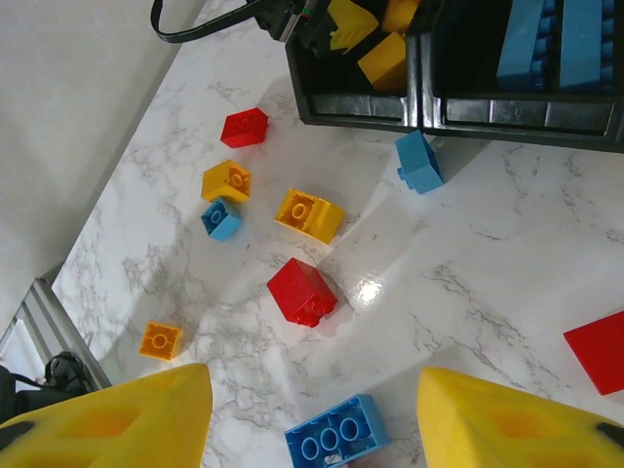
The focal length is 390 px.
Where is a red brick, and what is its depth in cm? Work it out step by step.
Location: (302, 291)
Endpoints: (278, 271), (324, 316)
Size in pixels = √((324 - 278)² + (316 - 271)²) = 64 px
True size ≈ 4.9 cm
Distance = focal length · true size / size in pixels = 390 · 4.9 / 64 = 29.9 cm
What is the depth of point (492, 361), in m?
0.224
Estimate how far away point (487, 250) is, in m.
0.246
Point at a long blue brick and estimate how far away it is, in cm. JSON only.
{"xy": [335, 440], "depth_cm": 24.6}
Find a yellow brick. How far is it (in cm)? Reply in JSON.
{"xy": [309, 214], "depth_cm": 30.9}
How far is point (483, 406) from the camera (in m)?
0.070
